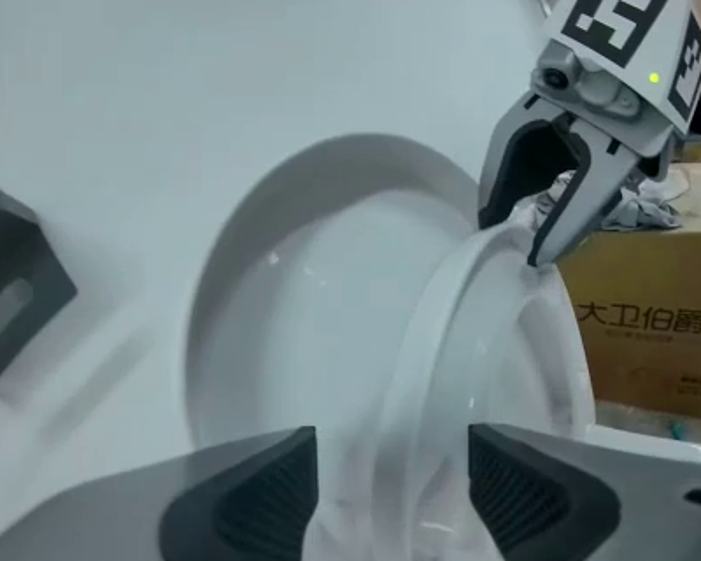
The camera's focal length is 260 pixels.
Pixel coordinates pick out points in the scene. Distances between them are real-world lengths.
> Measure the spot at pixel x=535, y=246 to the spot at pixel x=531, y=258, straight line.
1.0 centimeters.
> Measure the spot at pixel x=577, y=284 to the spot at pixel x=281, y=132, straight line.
72.1 centimeters.
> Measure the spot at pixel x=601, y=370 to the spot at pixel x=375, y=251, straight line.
89.2 centimeters.
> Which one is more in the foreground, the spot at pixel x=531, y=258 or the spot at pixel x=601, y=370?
The spot at pixel x=531, y=258.
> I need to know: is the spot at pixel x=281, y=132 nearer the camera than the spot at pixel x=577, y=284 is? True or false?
True.
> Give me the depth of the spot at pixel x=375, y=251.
18.4 centimeters.
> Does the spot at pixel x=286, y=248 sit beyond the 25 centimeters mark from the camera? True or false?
False.
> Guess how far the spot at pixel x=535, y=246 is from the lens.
15.3 centimeters.
